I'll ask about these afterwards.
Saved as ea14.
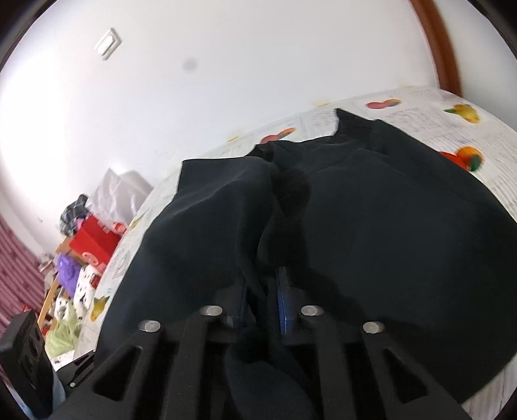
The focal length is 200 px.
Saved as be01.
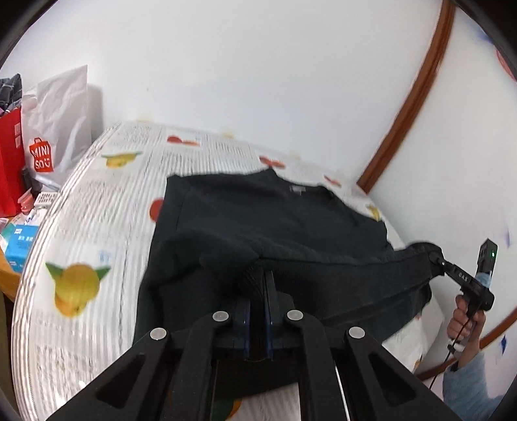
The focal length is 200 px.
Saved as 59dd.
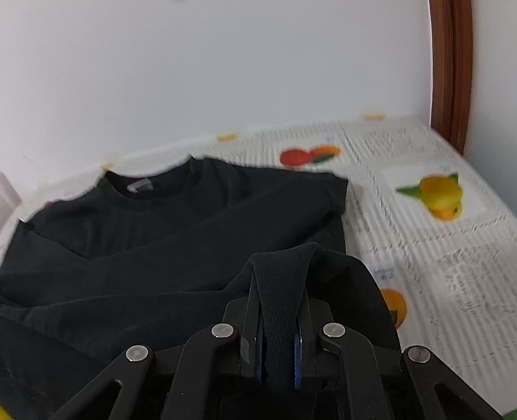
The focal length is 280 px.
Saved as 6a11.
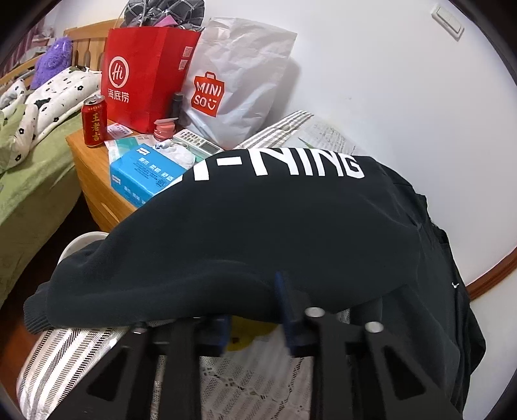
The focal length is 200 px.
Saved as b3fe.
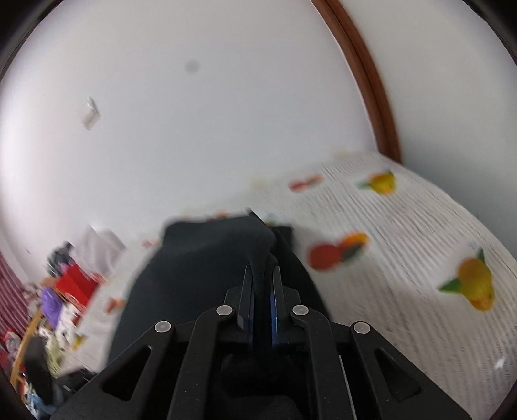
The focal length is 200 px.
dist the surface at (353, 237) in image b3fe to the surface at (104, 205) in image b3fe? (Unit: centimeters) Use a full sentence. The Euclidean distance from the surface at (353, 237) in image b3fe to the surface at (104, 205) in image b3fe measures 82.1cm.
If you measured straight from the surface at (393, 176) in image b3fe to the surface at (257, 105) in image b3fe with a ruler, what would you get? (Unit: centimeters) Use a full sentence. The vector from the surface at (393, 176) in image b3fe to the surface at (257, 105) in image b3fe has a length of 37.4cm.
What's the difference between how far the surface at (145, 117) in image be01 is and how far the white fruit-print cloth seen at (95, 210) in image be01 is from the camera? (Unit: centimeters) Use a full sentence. Relative to the white fruit-print cloth seen at (95, 210) in image be01, the surface at (145, 117) in image be01 is further back by 24.4cm.
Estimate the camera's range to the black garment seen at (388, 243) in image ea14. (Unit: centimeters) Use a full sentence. Relative to the camera, the black garment seen at (388, 243) in image ea14 sits at a depth of 11.0cm.
